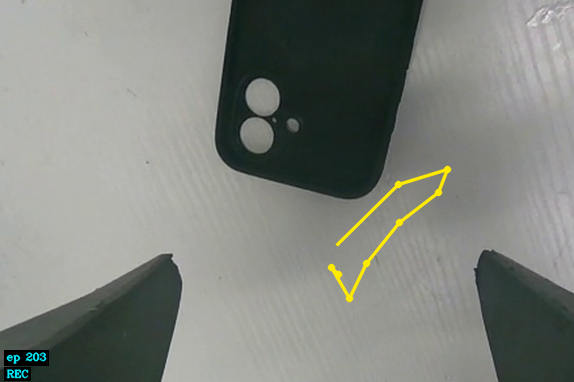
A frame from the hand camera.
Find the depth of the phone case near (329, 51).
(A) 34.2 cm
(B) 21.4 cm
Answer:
B
